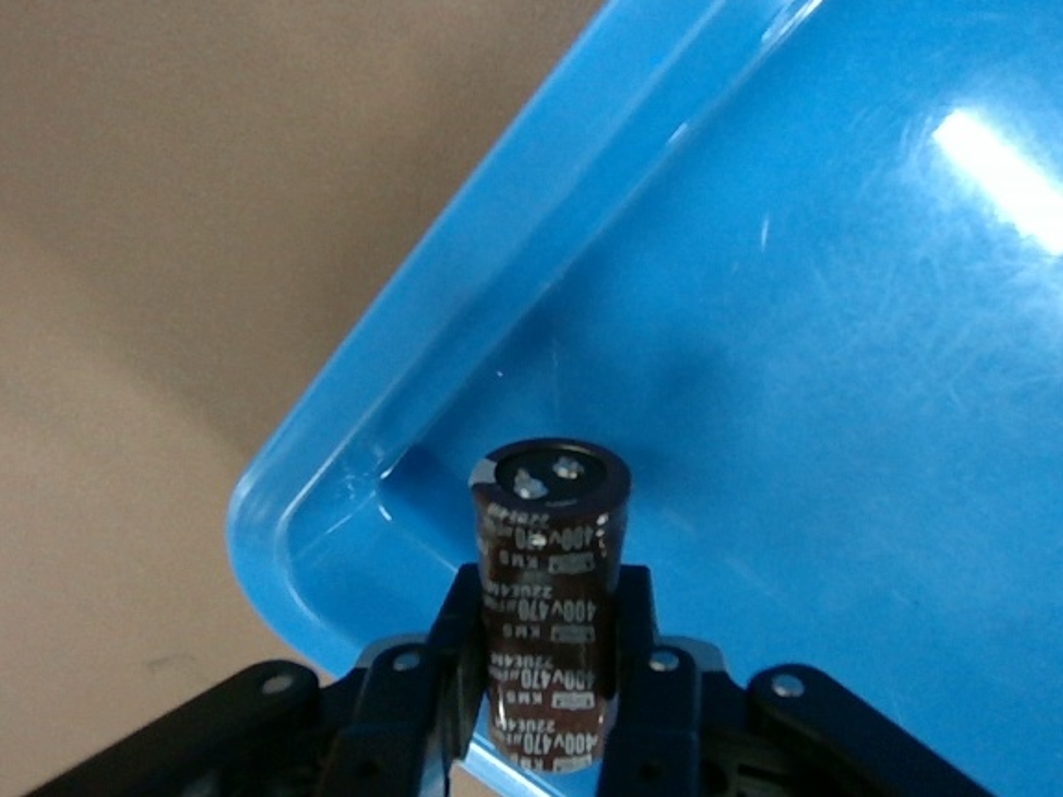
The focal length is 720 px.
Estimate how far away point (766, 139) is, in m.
0.132
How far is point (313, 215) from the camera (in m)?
0.157
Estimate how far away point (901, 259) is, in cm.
13.8
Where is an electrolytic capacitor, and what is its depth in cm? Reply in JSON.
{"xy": [548, 605], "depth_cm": 12.7}
